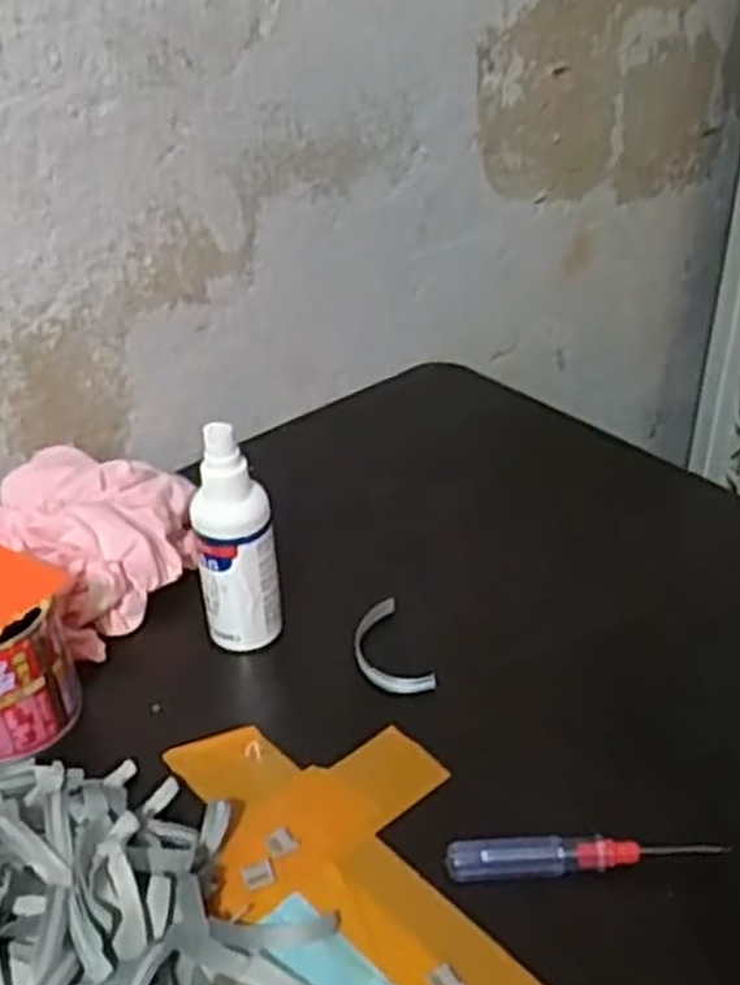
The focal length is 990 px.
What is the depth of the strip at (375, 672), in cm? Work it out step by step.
Edges: (375, 603), (423, 694)
Actual size across the line of sight: about 5.6 cm
Size in pixels = sqrt((423 - 375)^2 + (694 - 603)^2) = 103 px
Depth = focal length * actual size / size in pixels = 990 * 5.6 / 103 = 53.8 cm
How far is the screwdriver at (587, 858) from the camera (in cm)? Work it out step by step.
Edges: (445, 867), (731, 848)
Actual size across the line of sight: about 12.4 cm
Size in pixels = sqrt((731 - 445)^2 + (867 - 848)^2) = 287 px
Depth = focal length * actual size / size in pixels = 990 * 12.4 / 287 = 42.8 cm
